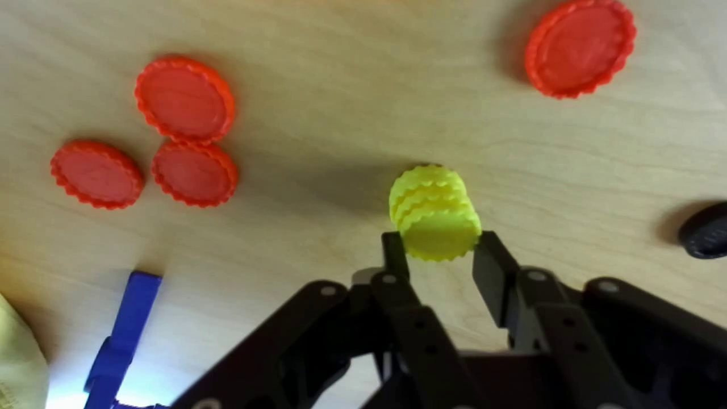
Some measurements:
Question: Say which is more distant from the camera: the spot at pixel (136, 43) or the spot at pixel (162, 376).
Answer: The spot at pixel (162, 376)

Question: Say which is more distant from the camera: the spot at pixel (564, 43) or the spot at pixel (314, 320).
Answer: The spot at pixel (564, 43)

Question: Say which is more distant from the camera: the spot at pixel (446, 198) or the spot at pixel (637, 308).
Answer: The spot at pixel (446, 198)

Question: Q: distance between the spot at pixel (136, 43) and the spot at pixel (162, 376)?
Answer: 25.2 centimeters

Question: If I drew a straight line from the spot at pixel (564, 43) to the spot at pixel (637, 308), how long would it be?
Answer: 8.0 centimeters

Question: Give the depth of the spot at pixel (631, 46) relative to the camera.
Answer: 12.8 centimeters

Question: need distance the spot at pixel (446, 198) to the spot at pixel (314, 320)
Answer: 7.2 centimeters

